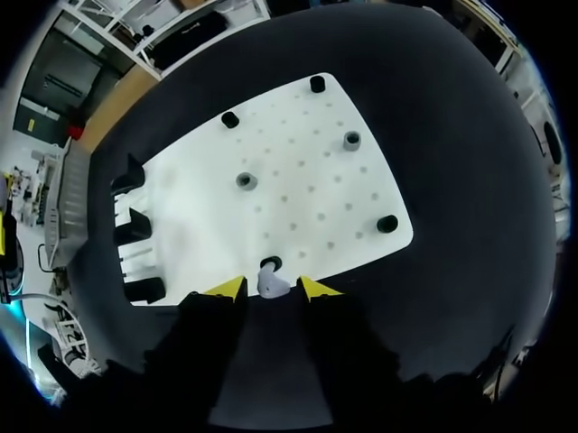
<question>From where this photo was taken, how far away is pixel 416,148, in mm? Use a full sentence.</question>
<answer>Measured from the camera, pixel 416,148 is 118mm away.</answer>
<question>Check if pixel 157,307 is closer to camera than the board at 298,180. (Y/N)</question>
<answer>N</answer>
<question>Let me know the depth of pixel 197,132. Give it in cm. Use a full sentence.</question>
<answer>The z-distance from the camera to pixel 197,132 is 16.4cm.</answer>
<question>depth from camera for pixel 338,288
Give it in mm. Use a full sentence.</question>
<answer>Seen from the camera, pixel 338,288 lies at a depth of 122mm.</answer>
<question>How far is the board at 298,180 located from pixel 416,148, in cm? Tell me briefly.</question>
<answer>Straight-line distance, the board at 298,180 to pixel 416,148: 10.2cm.</answer>
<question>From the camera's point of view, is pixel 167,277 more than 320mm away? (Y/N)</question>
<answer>N</answer>
